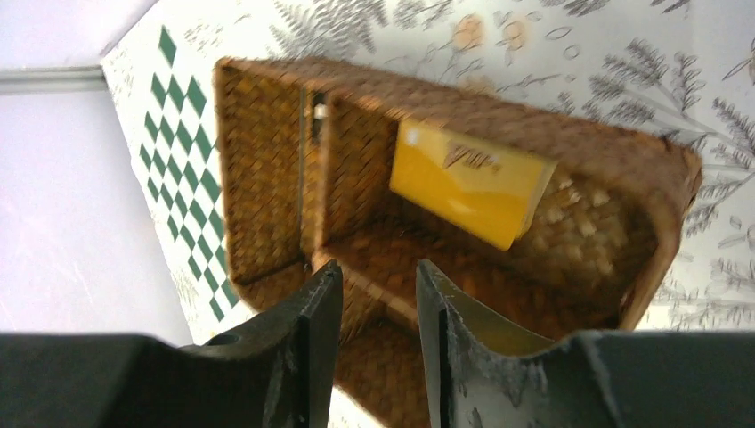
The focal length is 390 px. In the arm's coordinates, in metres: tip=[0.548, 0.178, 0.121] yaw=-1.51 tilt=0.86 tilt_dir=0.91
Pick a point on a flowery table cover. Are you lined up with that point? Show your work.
Flowery table cover: pixel (640, 64)
Spot straight below the gripper: (482, 211)
Gap right in the picture ≈ 0.057 m
Gap up in the picture ≈ 0.073 m
Picture right, in the arm's axes = (cos(yaw), sin(yaw)) = (cos(-1.51), sin(-1.51)) = (0.061, -0.998)
Picture up, in the arm's axes = (-sin(yaw), cos(yaw)) = (0.998, 0.061)
Move = gap right × picture right + gap up × picture up = 0.057 × (0.061, -0.998) + 0.073 × (0.998, 0.061) = (0.076, -0.052) m
New position = tip + move = (0.548, 0.178) + (0.076, -0.052) = (0.624, 0.126) m
Distance to move = √(0.076² + (-0.052)²) = 0.092 m
Lined up (within 0.02 m)? 0.092 ≥ 0.02, so no
